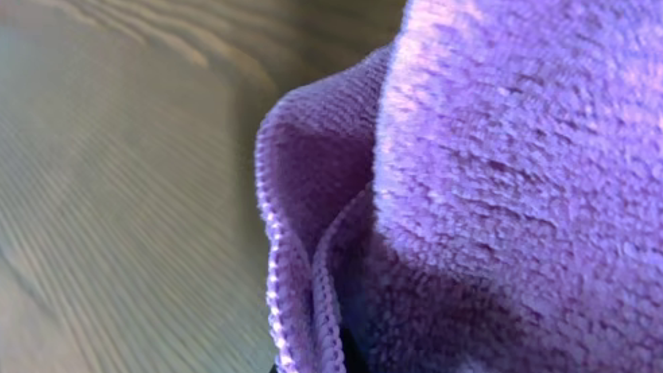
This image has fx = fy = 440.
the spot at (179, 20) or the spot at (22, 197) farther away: the spot at (22, 197)
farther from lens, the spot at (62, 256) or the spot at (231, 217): the spot at (62, 256)
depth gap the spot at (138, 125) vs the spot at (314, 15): 6 cm
